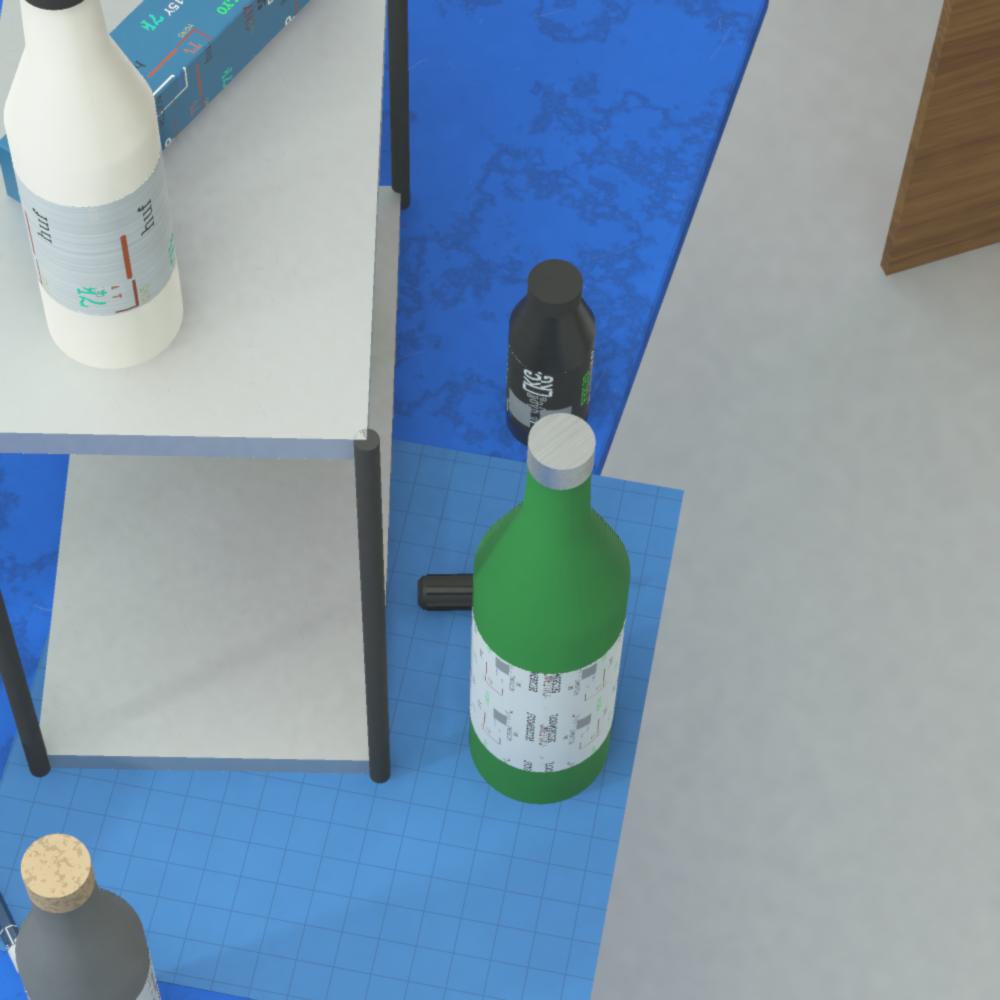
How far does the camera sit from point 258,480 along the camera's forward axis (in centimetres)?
150.0

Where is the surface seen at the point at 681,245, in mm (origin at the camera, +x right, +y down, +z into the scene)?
(112, -158, 1640)

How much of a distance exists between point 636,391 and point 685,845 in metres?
0.47

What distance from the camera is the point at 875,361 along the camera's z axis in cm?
253.4

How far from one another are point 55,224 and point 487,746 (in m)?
0.43

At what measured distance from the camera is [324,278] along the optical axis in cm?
118.5

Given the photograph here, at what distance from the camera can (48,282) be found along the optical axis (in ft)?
3.67

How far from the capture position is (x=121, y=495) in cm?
149.3

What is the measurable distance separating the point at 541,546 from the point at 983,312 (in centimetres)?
142.6

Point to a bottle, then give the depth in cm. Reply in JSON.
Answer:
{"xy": [549, 349], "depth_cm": 145.3}

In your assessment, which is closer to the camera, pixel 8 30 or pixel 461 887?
pixel 8 30

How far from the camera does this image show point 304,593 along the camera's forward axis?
146.3cm

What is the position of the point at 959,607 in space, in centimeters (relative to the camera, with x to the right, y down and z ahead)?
(41.5, 9.7, 239.6)

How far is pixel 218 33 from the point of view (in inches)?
47.56

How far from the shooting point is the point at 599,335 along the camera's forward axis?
1.58 m

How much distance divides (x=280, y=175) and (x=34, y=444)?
0.17 meters

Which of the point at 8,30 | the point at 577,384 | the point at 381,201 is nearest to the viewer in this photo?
the point at 8,30

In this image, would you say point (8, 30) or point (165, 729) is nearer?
point (8, 30)
